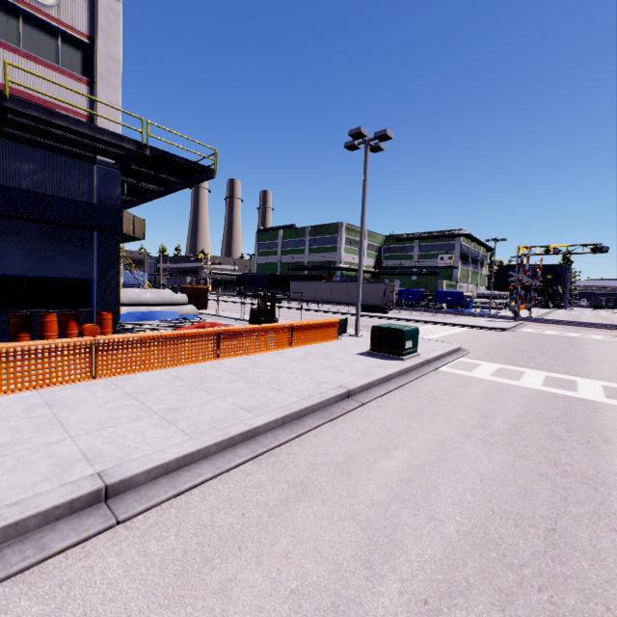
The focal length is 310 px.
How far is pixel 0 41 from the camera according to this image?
11234 millimetres

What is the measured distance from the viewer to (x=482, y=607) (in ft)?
8.55

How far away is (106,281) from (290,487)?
13995 millimetres

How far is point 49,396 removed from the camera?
20.0 feet

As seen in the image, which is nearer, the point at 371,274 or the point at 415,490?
the point at 415,490

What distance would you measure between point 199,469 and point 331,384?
160 inches

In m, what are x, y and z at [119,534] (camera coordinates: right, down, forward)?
(-1.96, 2.34, 3.19)

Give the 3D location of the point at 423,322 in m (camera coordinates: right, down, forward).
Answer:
(10.37, 1.26, 27.78)

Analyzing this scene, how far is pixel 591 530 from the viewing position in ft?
11.6

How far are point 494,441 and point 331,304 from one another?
139 feet

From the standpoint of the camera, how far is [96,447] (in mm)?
4328

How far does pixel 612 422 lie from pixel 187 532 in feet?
28.5

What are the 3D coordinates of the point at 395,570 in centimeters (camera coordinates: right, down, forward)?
(83, 248, 292)

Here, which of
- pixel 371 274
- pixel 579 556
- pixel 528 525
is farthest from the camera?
pixel 371 274

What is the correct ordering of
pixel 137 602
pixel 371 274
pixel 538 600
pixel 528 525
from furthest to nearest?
1. pixel 371 274
2. pixel 528 525
3. pixel 538 600
4. pixel 137 602

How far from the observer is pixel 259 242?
72.1 m

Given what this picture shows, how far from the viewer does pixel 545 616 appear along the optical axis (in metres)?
2.56

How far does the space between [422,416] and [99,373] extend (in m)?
7.48

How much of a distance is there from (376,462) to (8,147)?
1642 cm

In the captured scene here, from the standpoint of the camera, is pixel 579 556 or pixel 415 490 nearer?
pixel 579 556

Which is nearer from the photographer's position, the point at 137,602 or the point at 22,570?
the point at 137,602

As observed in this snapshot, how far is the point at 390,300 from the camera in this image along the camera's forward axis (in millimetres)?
34719

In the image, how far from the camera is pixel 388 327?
11.2 m
